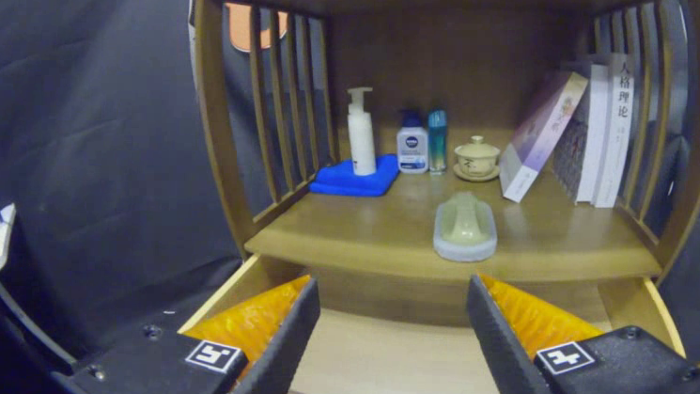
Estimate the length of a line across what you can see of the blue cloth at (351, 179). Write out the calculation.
Real size ≈ 16.6 cm
Opposite edges: (310, 186), (399, 172)
Size in pixels = √((399 - 310)² + (186 - 172)²) = 90 px
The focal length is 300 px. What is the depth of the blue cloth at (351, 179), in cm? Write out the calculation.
Depth = focal length × real size / size in pixels = 300 × 16.6 / 90 = 55.3 cm
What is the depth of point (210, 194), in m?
1.040
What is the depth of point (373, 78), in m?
0.580
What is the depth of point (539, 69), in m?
0.500
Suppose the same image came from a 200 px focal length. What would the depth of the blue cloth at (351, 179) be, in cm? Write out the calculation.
Depth = focal length × real size / size in pixels = 200 × 16.6 / 90 = 36.9 cm
